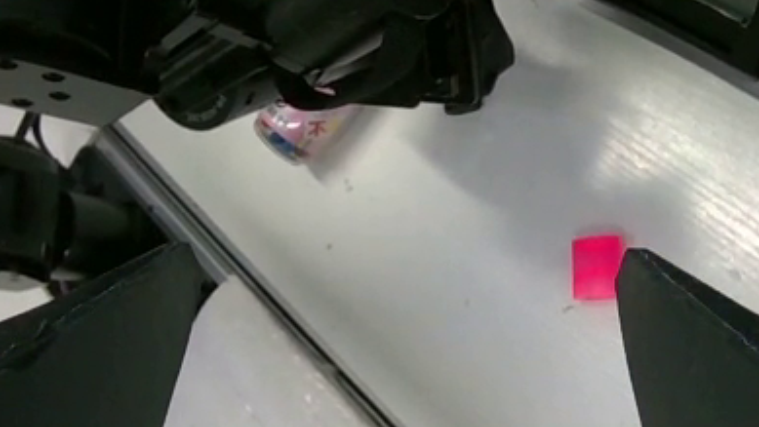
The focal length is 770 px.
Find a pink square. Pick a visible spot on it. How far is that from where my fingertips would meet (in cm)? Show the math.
Where the fingertips would meet: pixel (402, 266), depth ≈ 14.9 cm
Pink square: pixel (596, 252), depth ≈ 38.0 cm
Forward = object depth − fingertip depth = 38.0 − 14.9 = 23.1 cm
Right of the fingertips ≈ 8.7 cm
Down from the fingertips ≈ 2.3 cm
Distance = √(forward² + right² + down²) = √(23.1² + 8.7² + 2.3²) = 24.8 cm
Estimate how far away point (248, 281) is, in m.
0.515
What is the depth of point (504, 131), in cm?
43.5
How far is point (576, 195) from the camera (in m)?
0.404
